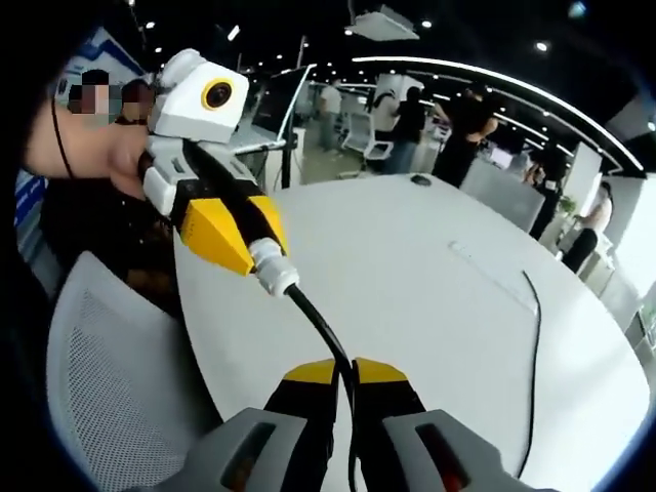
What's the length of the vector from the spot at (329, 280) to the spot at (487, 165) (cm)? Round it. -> Looks like 106 cm.
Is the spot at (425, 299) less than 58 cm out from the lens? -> yes
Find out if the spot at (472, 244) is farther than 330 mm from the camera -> yes
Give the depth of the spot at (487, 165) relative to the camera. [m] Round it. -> Roughly 0.86 m.
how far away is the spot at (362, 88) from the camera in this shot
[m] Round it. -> It's 4.11 m away.
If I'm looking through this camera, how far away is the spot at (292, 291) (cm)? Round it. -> The depth is 11 cm.
